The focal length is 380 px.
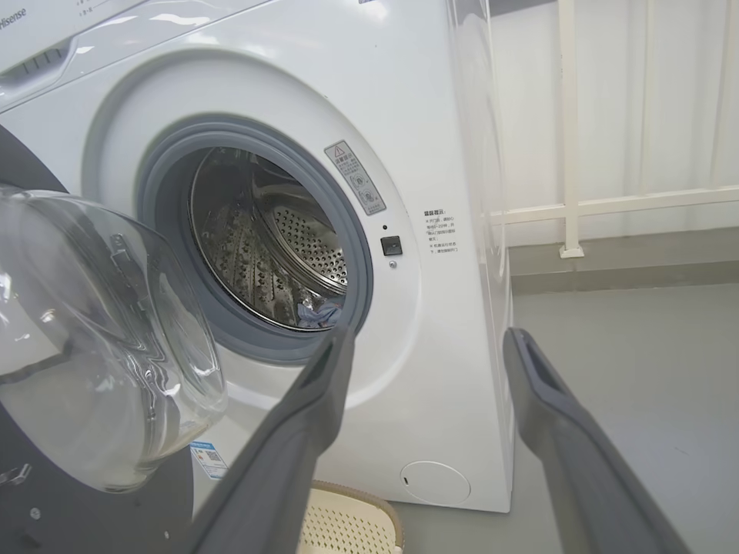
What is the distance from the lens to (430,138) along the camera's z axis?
1.096 ft

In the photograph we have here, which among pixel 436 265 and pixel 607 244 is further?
pixel 607 244

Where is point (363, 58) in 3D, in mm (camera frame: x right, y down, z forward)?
(-5, -189, 326)

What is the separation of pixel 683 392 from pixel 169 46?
93.0 cm

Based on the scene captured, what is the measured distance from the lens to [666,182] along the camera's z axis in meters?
0.936

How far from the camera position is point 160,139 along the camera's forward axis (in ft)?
1.498

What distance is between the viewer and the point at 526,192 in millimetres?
1075

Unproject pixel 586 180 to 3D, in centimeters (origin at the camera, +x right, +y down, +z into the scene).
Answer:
(61.8, -27.6, 100.7)

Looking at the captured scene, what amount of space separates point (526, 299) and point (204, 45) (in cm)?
98.5

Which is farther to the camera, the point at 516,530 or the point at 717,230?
the point at 717,230

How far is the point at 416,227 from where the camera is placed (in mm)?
374

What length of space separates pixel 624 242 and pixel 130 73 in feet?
4.015

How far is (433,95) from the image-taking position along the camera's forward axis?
31.8 centimetres

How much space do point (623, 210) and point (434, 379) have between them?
88.4 cm

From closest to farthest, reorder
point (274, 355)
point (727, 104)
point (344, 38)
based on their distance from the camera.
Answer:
point (344, 38) < point (274, 355) < point (727, 104)

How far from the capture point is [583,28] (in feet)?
2.795

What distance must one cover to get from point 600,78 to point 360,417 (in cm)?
99.2

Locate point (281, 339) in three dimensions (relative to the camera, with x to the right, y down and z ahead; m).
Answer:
(-0.129, 0.093, 0.583)

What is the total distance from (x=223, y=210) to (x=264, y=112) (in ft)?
1.144

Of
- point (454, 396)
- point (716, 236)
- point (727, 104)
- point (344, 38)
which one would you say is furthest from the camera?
point (716, 236)

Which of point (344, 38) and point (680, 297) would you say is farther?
point (680, 297)

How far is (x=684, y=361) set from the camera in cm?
69.9

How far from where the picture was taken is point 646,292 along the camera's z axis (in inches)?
36.94
